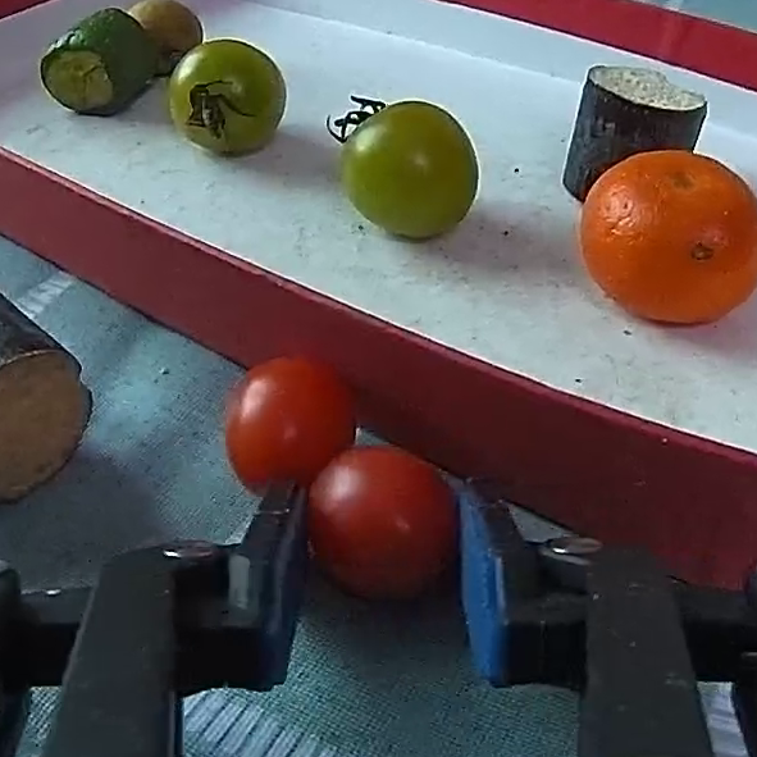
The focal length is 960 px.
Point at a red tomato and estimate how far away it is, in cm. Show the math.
Pixel: (286, 413)
Opposite edges: (224, 430), (354, 413)
Size in pixels = sqrt((354 - 224)**2 + (430 - 413)**2) = 131 px
Actual size ~ 2.4 cm
Distance from the camera = focal length * actual size / size in pixels = 960 * 2.4 / 131 = 17.6 cm
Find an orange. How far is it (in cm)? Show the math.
Pixel: (670, 227)
Opposite edges: (673, 151), (673, 323)
Size in pixels = 323 - 151 = 172 px
Actual size ~ 4.1 cm
Distance from the camera = focal length * actual size / size in pixels = 960 * 4.1 / 172 = 22.9 cm
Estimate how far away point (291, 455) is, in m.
0.166
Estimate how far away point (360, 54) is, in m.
0.350
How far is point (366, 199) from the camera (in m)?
0.246
